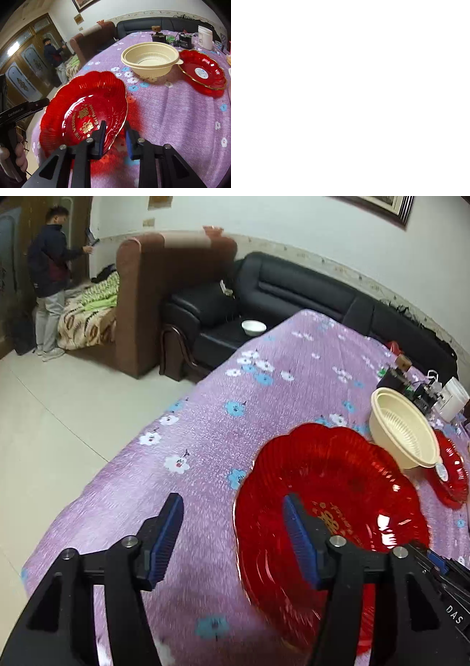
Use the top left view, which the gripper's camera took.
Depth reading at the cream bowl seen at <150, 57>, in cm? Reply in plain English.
The camera is 22.9 centimetres from the cream bowl seen at <150, 57>.
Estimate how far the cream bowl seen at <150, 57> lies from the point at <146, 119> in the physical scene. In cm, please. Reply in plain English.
Somewhere around 19.3 centimetres.
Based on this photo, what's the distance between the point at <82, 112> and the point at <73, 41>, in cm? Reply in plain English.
Just about 126.6 centimetres.
